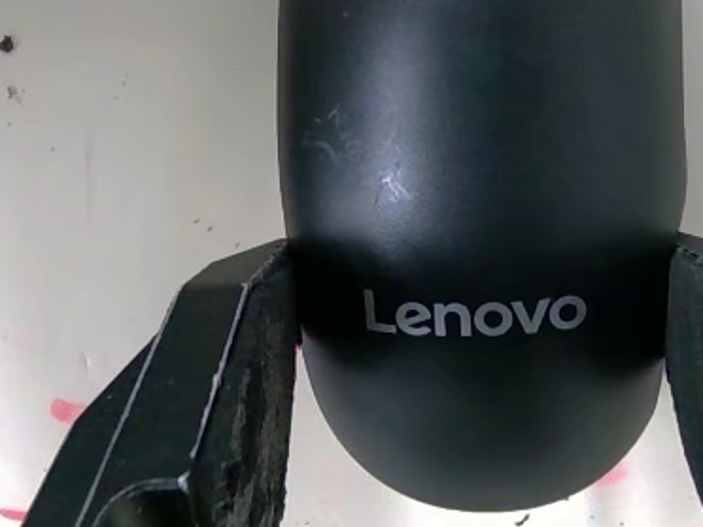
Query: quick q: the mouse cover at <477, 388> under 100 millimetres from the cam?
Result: yes
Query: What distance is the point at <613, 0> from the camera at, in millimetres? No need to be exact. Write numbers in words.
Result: eighty-four millimetres
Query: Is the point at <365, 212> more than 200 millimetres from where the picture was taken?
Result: no
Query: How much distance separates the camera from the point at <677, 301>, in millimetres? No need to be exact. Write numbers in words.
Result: eighty-seven millimetres
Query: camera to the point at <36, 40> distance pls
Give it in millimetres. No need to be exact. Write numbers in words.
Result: one hundred thirty-seven millimetres
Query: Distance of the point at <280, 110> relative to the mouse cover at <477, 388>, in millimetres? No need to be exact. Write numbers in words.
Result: forty-five millimetres
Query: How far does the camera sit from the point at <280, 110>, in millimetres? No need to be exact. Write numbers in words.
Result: one hundred millimetres
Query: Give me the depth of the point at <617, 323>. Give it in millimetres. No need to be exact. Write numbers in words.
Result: eighty-six millimetres
